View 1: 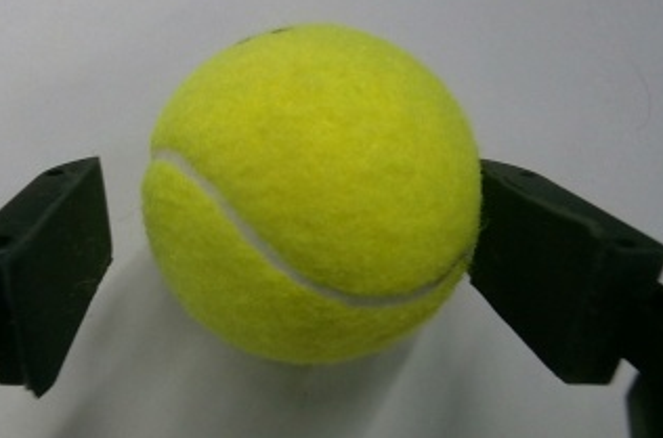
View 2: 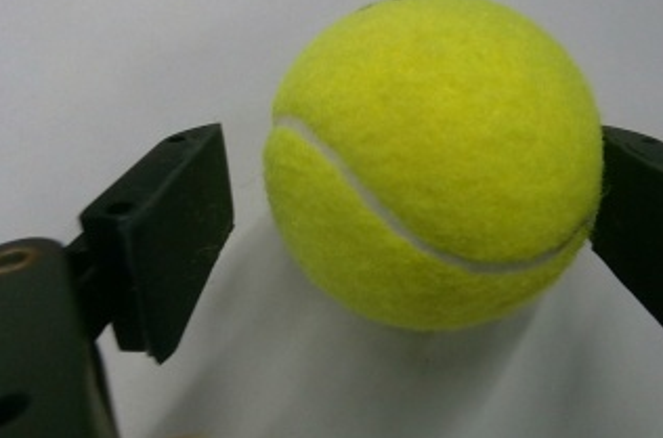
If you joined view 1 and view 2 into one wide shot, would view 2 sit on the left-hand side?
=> Yes.
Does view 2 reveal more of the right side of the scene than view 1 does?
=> No.
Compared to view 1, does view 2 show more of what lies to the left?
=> Yes.
